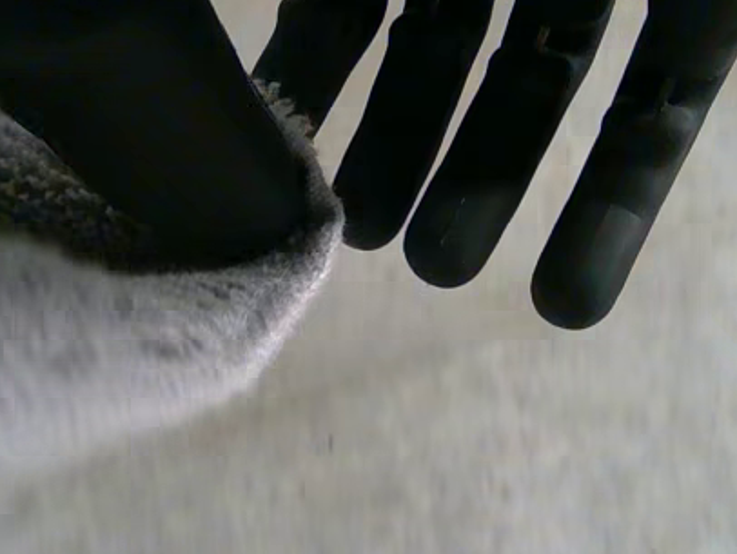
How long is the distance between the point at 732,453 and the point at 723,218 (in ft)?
0.850

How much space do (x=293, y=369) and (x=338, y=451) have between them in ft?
0.325

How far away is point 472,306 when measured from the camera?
779 millimetres

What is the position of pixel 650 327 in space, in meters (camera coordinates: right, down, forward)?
(0.302, 0.055, 0.768)

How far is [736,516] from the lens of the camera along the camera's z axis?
0.705 m

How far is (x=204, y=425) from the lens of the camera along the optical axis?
0.742m

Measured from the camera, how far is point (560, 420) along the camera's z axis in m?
0.738

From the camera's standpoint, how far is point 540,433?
734mm

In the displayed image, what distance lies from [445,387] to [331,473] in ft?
0.485

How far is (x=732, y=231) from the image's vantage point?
801 mm

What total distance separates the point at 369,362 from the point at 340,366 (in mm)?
31

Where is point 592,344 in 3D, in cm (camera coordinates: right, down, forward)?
(23.8, 7.2, 76.3)

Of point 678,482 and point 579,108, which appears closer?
point 678,482

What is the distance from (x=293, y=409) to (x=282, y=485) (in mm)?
78

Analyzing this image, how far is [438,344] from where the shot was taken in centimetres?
76.6

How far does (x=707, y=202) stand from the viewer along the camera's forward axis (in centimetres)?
81.3

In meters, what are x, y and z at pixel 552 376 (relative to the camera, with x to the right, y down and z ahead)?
(0.194, 0.105, 0.752)

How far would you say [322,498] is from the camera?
0.716 meters

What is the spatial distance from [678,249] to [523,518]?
34.1cm
